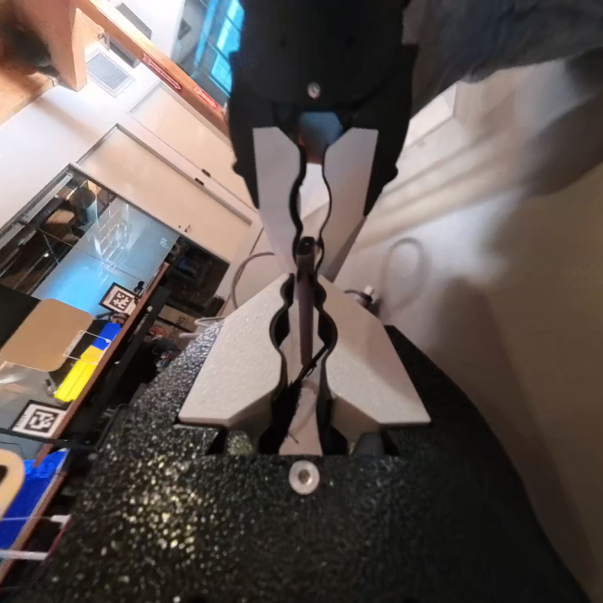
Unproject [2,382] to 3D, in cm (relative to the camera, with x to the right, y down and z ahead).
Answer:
(-317.8, 86.2, 268.5)

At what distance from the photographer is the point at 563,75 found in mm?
180

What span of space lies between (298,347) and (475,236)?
0.594 feet

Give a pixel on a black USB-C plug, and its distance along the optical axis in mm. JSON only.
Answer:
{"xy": [306, 244], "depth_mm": 134}

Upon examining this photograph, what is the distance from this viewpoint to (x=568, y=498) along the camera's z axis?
0.090 meters

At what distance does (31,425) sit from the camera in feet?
6.051

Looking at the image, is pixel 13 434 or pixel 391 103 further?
pixel 13 434

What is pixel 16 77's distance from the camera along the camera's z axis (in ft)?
9.906

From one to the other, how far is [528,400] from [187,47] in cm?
631.0

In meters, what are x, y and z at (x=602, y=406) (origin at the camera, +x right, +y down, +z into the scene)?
(0.112, 0.039, 0.094)

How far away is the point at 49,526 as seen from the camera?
1216mm

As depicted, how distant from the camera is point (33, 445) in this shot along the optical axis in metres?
2.331

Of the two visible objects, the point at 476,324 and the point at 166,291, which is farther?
the point at 166,291

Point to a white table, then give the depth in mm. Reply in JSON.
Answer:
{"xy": [489, 228], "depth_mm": 166}

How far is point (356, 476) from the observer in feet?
0.163

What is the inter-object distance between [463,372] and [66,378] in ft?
6.591

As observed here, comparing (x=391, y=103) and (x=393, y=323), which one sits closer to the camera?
(x=391, y=103)

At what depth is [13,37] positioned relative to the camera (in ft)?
9.360

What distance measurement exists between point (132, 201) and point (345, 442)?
4.486 metres

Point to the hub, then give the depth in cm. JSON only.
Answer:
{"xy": [305, 310], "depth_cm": 14.9}
